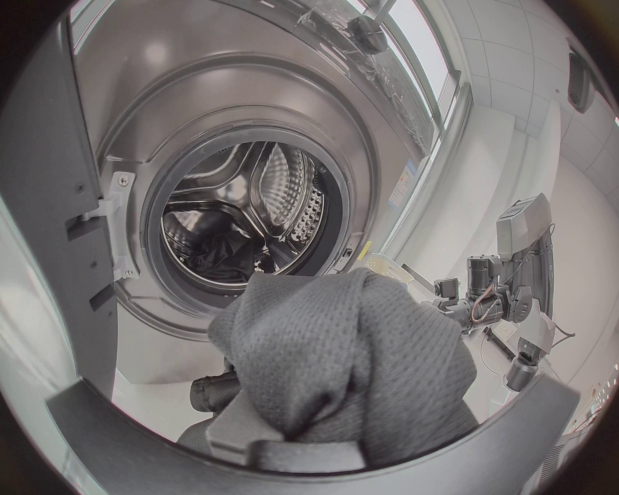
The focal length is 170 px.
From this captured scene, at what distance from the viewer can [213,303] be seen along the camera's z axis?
0.853 ft

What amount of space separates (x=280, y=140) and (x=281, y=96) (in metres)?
0.050

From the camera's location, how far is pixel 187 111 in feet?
0.350

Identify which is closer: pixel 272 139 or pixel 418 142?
pixel 272 139

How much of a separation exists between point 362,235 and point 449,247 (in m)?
2.215

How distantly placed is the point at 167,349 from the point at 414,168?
2.095 ft

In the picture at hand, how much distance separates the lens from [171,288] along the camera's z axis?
0.188m

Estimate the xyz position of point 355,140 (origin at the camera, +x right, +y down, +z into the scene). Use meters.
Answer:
(0.068, -0.156, 0.218)

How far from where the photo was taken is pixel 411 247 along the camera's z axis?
2.166 metres

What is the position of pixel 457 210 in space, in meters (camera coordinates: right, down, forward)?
(1.914, -0.469, 1.700)

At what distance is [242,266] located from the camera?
1.259 ft

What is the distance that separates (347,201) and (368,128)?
120mm

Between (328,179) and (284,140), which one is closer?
(284,140)

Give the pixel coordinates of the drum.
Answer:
(259,206)

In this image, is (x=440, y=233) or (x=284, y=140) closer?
(x=284, y=140)

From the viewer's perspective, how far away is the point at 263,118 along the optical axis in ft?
0.480

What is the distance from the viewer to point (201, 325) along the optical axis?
0.818 feet

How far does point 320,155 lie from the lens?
7.92 inches
